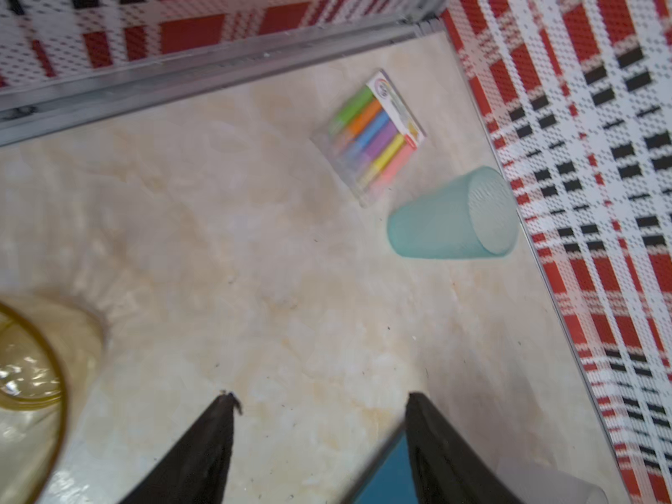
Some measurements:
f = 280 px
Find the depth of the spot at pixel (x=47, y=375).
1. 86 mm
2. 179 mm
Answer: 2.
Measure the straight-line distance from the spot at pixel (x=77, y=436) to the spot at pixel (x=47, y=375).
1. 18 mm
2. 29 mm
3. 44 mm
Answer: 3.
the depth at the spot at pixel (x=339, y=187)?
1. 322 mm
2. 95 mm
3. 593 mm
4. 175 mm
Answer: 1.
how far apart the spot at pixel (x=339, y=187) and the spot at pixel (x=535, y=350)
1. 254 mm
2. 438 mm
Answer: 2.
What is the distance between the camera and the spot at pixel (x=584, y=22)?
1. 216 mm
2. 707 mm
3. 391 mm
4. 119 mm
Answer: 3.
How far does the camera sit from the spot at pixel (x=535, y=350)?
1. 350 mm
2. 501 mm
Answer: 2.
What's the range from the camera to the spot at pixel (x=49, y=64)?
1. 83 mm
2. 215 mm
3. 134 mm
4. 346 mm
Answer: 2.
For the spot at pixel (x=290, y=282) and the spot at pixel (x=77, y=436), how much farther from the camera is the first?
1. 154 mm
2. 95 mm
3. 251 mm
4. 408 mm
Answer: 2.
